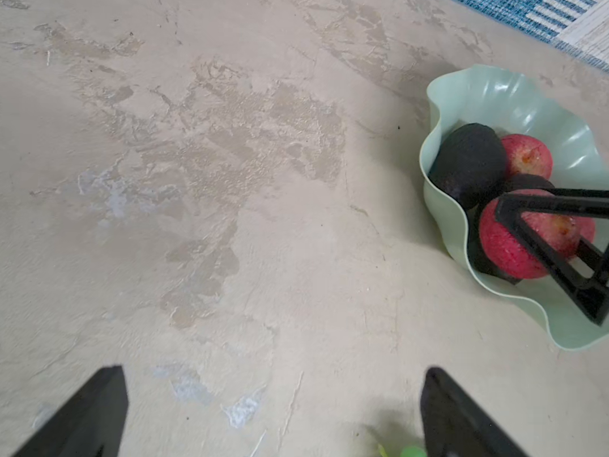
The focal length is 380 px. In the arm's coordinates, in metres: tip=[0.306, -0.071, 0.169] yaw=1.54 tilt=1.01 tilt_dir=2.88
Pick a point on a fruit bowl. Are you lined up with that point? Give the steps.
Fruit bowl: pixel (490, 95)
Spot straight below the gripper: (174, 396)
Error right in the image ≈ 0.257 m
Error up in the image ≈ 0.231 m
Image right, in the arm's axes = (cos(yaw), sin(yaw)) = (cos(1.54), sin(1.54)) = (0.031, 1.000)
Image up, in the arm's axes = (-sin(yaw), cos(yaw)) = (-1.000, 0.031)
Move = error right · image right + error up · image up = 0.257 · (0.031, 1.000) + 0.231 · (-1.000, 0.031) = (-0.223, 0.264) m
Target = tip + move = (0.306, -0.071) + (-0.223, 0.264) = (0.083, 0.193) m
Length of the move = √((-0.223)² + 0.264²) = 0.346 m
Lined up (within 0.02 m)? 0.346 ≥ 0.02, so no
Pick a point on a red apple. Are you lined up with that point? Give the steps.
Red apple: pixel (527, 152)
Spot straight below the gripper: (174, 396)
Error right in the image ≈ 0.291 m
Error up in the image ≈ 0.182 m
Image right, in the arm's axes = (cos(yaw), sin(yaw)) = (cos(1.54), sin(1.54)) = (0.031, 1.000)
Image up, in the arm's axes = (-sin(yaw), cos(yaw)) = (-1.000, 0.031)
Move = error right · image right + error up · image up = 0.291 · (0.031, 1.000) + 0.182 · (-1.000, 0.031) = (-0.173, 0.297) m
Target = tip + move = (0.306, -0.071) + (-0.173, 0.297) = (0.133, 0.226) m
Length of the move = √((-0.173)² + 0.297²) = 0.344 m
Lined up (within 0.02 m)? 0.344 ≥ 0.02, so no
